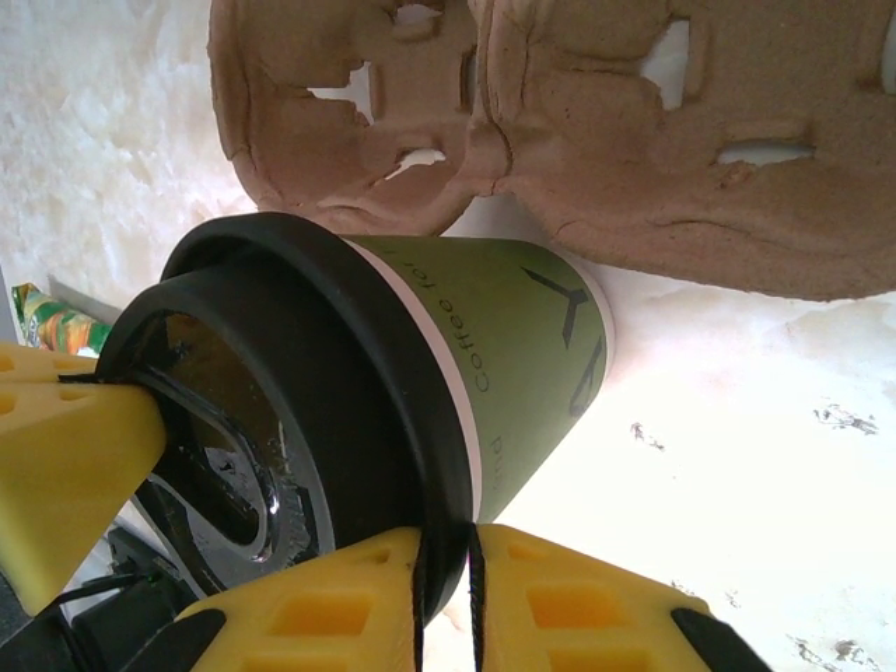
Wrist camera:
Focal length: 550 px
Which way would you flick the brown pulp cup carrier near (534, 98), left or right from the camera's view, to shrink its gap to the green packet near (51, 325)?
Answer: left
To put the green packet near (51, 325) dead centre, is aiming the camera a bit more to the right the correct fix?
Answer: no
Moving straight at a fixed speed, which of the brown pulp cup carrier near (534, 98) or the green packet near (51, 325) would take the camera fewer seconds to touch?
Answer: the brown pulp cup carrier
